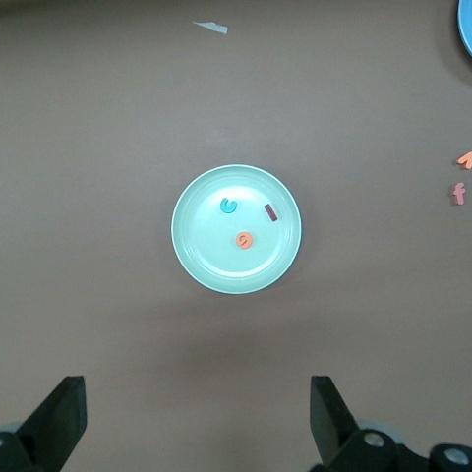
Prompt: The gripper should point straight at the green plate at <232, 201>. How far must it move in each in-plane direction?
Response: 24 mm to the right, 85 mm up.

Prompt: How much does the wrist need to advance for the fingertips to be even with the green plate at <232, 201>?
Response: 438 mm.

